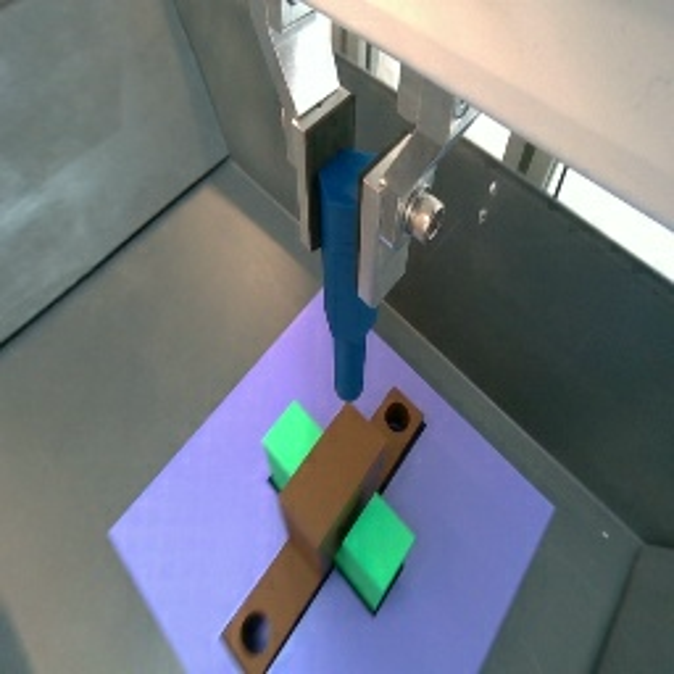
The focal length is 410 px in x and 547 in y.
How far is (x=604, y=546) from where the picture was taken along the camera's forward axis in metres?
0.34

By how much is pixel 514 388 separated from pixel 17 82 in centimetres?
54.7

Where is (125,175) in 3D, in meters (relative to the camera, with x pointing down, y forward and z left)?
(-0.141, 0.475, 0.238)

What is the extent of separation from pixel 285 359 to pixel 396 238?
0.24 meters

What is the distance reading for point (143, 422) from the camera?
38.6 cm

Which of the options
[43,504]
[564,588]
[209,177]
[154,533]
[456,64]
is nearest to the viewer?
[456,64]

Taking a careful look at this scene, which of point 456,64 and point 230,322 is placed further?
point 230,322

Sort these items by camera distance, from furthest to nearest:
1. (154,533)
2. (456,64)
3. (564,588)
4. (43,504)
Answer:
(43,504) > (564,588) > (154,533) > (456,64)

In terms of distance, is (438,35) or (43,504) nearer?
(438,35)

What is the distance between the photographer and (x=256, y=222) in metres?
0.49

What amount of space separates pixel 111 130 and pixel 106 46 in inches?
2.79

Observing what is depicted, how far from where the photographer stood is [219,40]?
1.516 feet

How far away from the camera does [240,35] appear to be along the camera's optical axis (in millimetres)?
432

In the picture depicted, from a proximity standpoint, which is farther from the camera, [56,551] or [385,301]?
[385,301]

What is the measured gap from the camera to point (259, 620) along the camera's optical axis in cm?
26.8

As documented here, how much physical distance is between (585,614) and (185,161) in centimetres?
53.6

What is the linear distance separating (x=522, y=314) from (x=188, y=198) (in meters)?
0.39

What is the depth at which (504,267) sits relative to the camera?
1.111ft

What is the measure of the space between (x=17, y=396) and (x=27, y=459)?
5.7 cm

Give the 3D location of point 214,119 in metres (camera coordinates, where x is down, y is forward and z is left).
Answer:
(-0.209, 0.525, 0.147)

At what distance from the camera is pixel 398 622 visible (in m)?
0.27

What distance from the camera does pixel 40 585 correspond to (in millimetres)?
328

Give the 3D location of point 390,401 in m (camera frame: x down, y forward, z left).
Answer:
(0.038, 0.325, -0.049)
